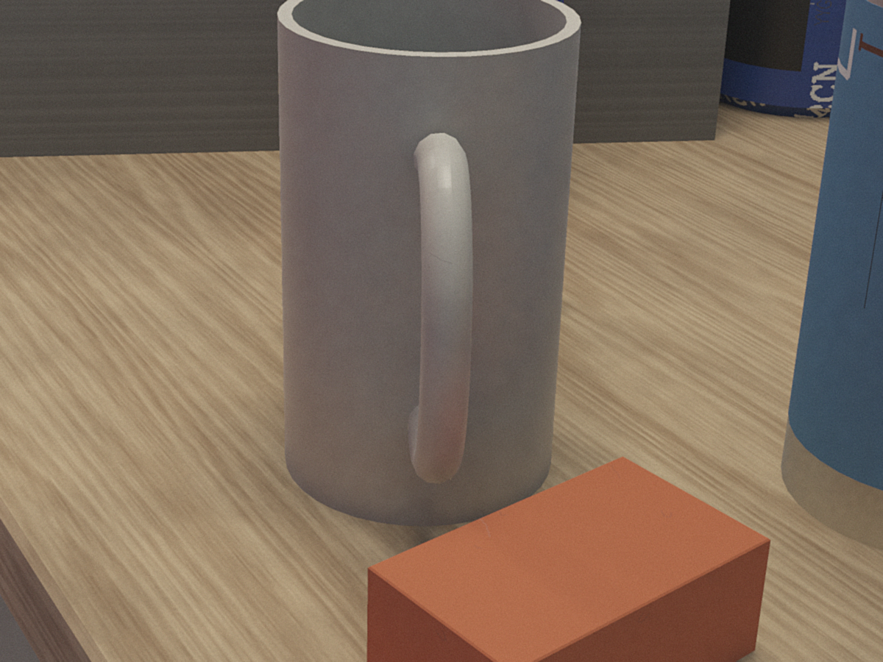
**Question:** What is the distance between the camera and the mug at 373,249? No need to be exact.
**Answer:** 13 inches.

**Question:** Which is farther out, point 307,9 or point 59,207?
**Answer:** Point 59,207.

**Question:** Farther one, point 132,405 or point 274,207?
**Answer:** Point 274,207.

**Question:** How far from the camera would you say point 477,84 is? No need to be exact.
**Answer:** 12 inches.

